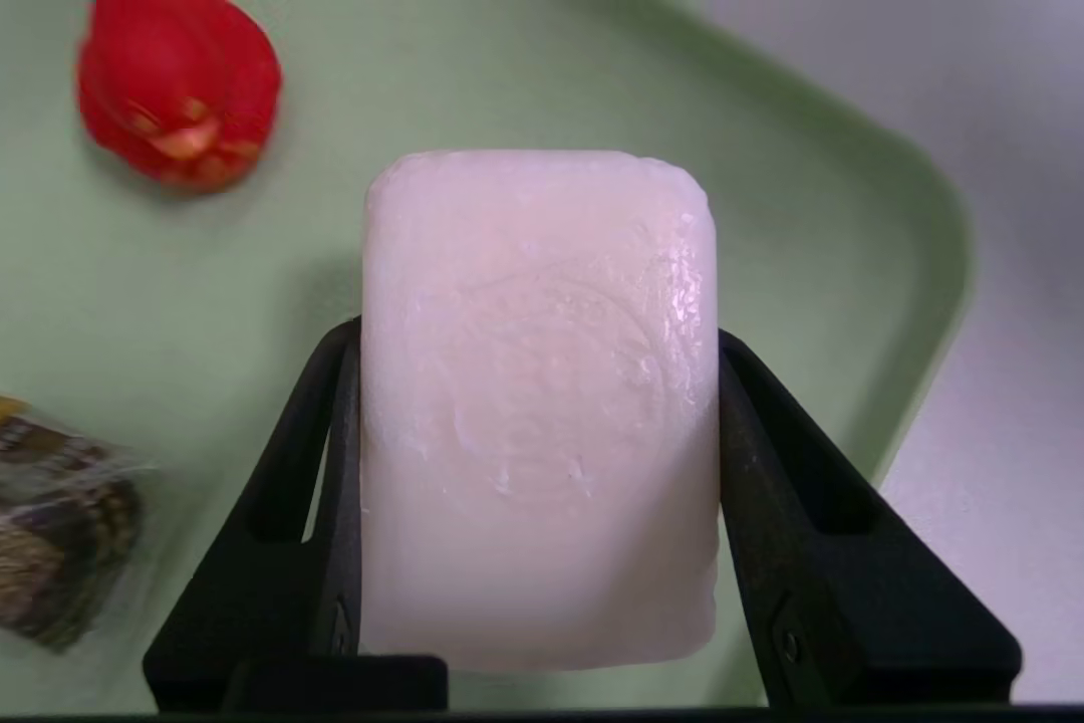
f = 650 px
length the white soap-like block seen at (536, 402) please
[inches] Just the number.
3.5
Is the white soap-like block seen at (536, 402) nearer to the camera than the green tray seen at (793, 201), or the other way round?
white soap-like block
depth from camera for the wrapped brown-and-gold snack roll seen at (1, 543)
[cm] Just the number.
12.0
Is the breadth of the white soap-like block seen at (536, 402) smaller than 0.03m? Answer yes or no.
No.
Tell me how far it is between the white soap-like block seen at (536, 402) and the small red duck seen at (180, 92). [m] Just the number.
0.093
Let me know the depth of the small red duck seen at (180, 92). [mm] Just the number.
127
